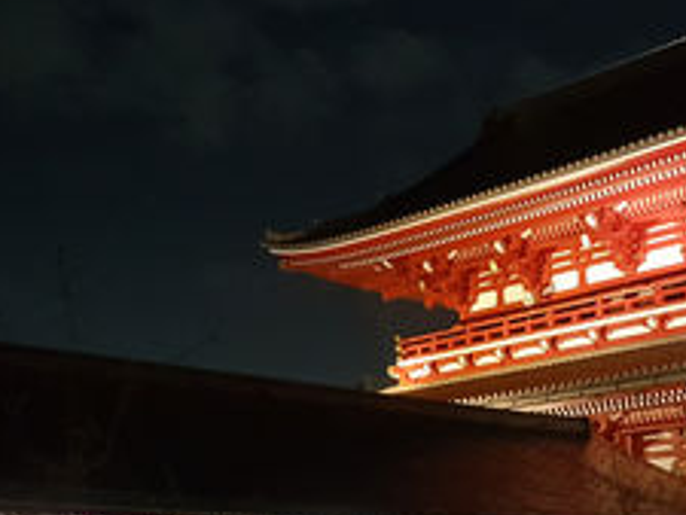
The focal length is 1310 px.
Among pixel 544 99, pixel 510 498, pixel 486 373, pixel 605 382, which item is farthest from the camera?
pixel 544 99

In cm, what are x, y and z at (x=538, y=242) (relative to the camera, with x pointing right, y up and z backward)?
(422, 32, -2818)

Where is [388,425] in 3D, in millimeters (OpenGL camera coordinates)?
(667, -2419, -18797)

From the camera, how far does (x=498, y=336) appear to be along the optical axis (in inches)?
1138

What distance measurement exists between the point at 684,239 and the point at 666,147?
9.54ft

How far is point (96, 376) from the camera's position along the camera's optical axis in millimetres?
17014

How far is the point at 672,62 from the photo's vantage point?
3186 cm

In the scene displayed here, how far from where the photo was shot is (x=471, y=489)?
16.4 metres

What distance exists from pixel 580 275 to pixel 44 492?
17.8 m

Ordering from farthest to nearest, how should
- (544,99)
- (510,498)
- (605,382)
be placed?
(544,99) > (605,382) > (510,498)

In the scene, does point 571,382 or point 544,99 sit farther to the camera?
point 544,99

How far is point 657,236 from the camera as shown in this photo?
2678cm

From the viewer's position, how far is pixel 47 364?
17.0 m

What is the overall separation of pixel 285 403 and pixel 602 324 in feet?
32.6

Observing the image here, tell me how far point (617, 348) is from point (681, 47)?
33.0ft

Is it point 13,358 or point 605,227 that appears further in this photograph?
point 605,227

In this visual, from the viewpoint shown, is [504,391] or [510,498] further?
[504,391]

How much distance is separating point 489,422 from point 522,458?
1.41 meters

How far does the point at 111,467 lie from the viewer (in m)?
14.0

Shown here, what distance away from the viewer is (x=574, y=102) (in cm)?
3465

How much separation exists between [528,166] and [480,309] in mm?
3664

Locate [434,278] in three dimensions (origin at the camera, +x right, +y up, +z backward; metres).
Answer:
(2.18, -0.51, -30.96)

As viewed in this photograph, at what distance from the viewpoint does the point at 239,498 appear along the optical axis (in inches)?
548
